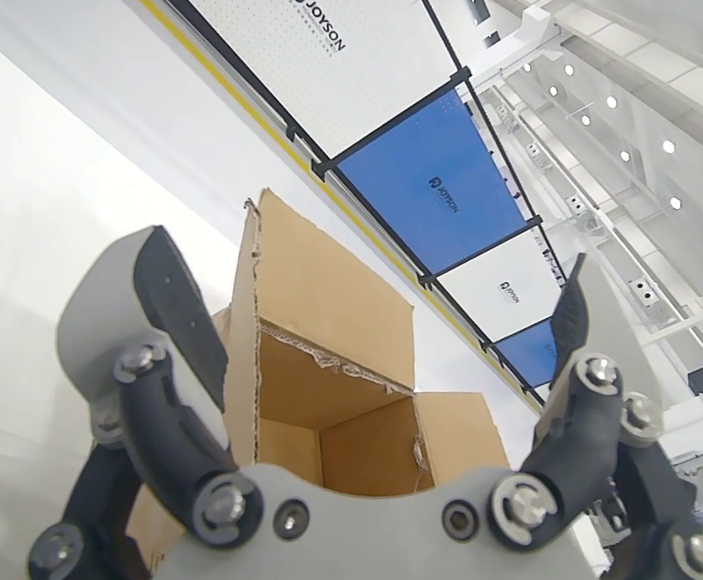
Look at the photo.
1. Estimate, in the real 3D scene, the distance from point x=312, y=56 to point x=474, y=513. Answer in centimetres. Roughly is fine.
They're about 249 cm apart.
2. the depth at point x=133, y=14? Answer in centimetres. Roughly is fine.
The depth is 166 cm.
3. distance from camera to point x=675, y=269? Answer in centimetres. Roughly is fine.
The depth is 638 cm.
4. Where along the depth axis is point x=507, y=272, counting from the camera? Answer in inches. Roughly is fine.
About 140 in.
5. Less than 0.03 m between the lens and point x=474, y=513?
No
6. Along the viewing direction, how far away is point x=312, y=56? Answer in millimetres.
Roughly 2139 mm.
